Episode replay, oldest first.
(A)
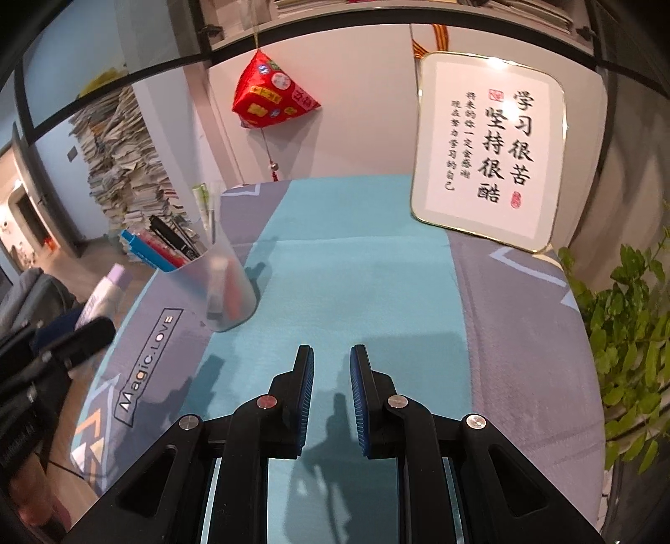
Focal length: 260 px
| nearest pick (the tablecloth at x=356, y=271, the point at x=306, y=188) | the tablecloth at x=356, y=271 |
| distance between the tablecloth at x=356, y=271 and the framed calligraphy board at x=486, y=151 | 0.215 m |
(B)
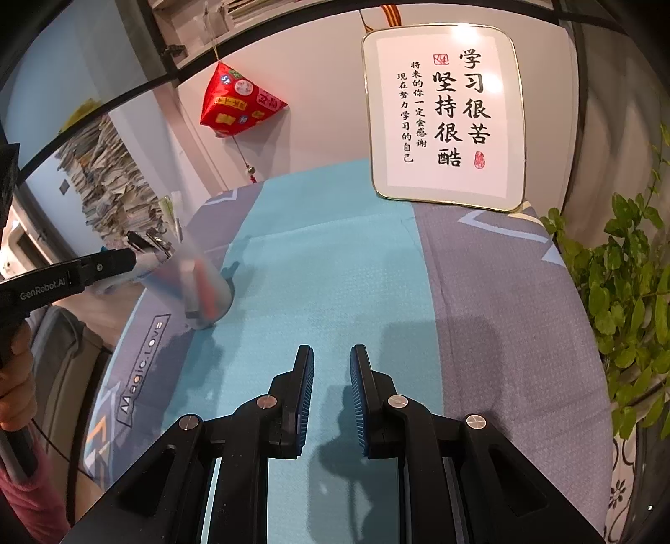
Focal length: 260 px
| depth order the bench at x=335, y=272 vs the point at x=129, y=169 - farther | the point at x=129, y=169 |
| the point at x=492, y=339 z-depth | 0.168 m |
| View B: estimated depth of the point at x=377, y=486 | 0.127 m |
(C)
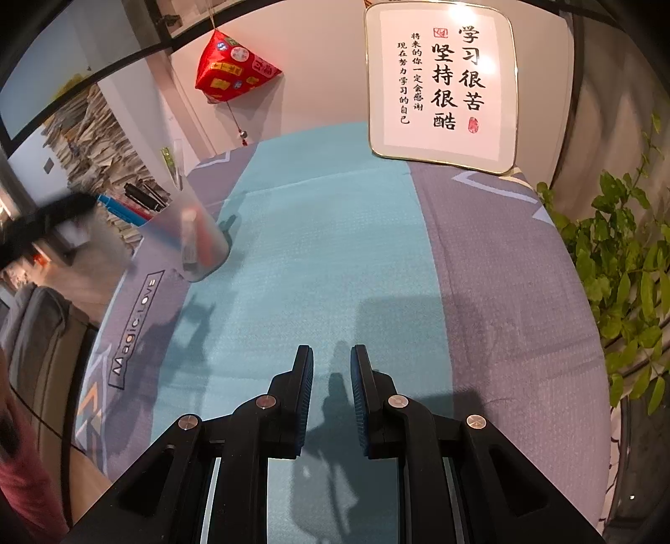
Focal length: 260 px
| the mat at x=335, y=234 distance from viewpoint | 0.246 m |
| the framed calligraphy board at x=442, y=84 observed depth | 0.216 m |
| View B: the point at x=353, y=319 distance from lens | 0.217 m |
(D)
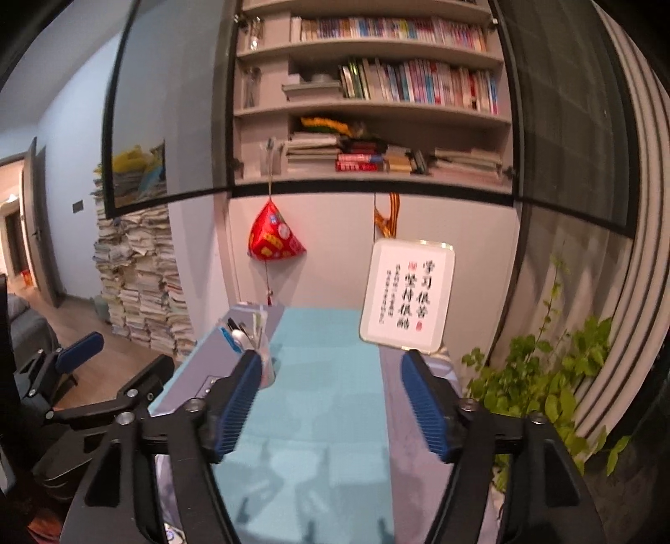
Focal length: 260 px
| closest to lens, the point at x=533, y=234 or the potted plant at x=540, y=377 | the potted plant at x=540, y=377 |
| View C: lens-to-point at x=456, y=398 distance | 0.142 m |
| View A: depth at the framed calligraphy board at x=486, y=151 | 0.233 m |
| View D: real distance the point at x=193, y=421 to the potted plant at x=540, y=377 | 0.776 m |
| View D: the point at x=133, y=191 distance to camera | 0.439 m |
